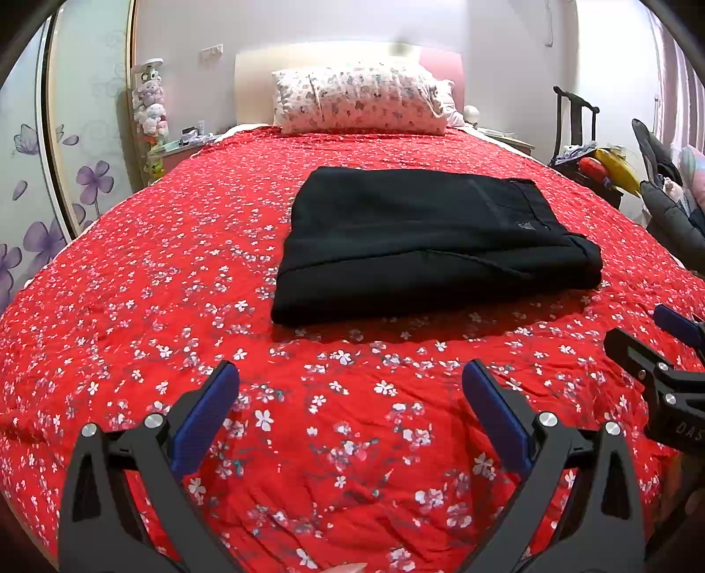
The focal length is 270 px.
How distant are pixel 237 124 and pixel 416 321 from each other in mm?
1810

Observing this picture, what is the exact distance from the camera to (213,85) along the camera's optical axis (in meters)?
1.270

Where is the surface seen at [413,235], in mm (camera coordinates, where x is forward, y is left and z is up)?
(199, -47, 41)

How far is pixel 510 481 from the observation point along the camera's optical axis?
0.079 m

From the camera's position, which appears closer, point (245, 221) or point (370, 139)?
point (245, 221)

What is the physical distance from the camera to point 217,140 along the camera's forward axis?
1.067 meters

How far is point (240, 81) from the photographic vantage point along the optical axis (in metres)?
1.239

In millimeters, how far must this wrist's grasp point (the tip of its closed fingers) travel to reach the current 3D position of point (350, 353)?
30

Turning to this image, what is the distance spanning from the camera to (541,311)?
186 mm

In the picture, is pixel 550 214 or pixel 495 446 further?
pixel 550 214

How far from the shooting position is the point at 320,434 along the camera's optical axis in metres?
0.102

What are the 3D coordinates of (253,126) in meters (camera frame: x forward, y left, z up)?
(1.303, 0.579, 0.951)

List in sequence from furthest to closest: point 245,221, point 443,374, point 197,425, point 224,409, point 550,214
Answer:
point 245,221 > point 550,214 > point 443,374 > point 224,409 > point 197,425

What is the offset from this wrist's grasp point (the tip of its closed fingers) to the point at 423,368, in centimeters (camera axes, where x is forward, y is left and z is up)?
(1.2, -4.0, -1.0)

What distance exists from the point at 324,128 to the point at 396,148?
393 millimetres

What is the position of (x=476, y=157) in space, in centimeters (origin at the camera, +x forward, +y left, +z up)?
(69.9, -38.6, 40.5)

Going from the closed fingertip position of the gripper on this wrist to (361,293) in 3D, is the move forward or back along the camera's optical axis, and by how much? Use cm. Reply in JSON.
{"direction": "forward", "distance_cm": 4.1}

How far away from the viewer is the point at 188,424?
0.066m

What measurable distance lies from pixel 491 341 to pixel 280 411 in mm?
137

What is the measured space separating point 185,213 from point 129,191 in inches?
70.47

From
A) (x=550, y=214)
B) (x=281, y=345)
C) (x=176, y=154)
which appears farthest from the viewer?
(x=176, y=154)

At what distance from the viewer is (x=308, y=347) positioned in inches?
6.50

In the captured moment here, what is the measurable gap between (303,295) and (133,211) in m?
0.496

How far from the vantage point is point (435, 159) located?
0.618m

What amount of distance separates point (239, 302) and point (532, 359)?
21.4cm

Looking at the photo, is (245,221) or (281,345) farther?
(245,221)

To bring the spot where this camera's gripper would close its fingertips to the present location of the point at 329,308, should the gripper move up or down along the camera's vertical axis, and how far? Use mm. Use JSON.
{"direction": "up", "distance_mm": 22}
